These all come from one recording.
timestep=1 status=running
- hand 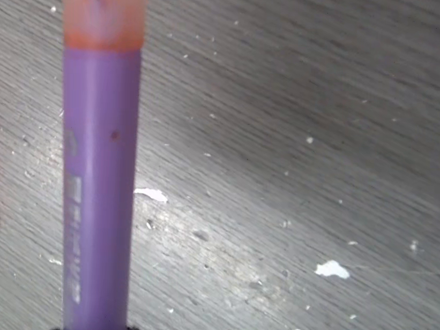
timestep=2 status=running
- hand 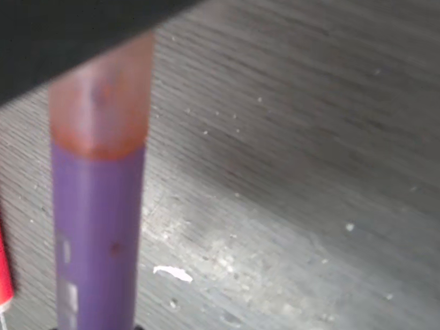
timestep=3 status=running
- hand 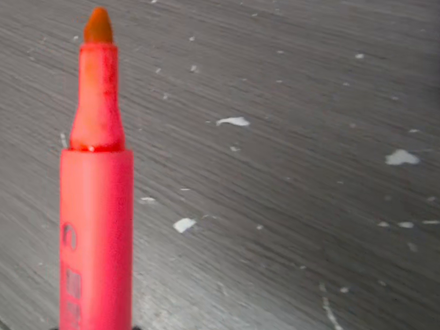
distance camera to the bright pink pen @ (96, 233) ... 6.3 cm
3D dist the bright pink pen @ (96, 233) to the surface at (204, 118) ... 15.7 cm
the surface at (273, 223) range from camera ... 20.7 cm
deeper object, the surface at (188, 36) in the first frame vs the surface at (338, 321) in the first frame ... the surface at (338, 321) in the first frame
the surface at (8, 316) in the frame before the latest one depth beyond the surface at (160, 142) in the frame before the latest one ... 3.5 cm
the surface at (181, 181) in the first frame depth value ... 15.9 cm
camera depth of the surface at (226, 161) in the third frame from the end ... 15.6 cm
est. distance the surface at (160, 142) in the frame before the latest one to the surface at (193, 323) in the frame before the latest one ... 7.4 cm
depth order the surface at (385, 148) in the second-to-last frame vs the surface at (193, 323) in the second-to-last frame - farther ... the surface at (193, 323) in the second-to-last frame
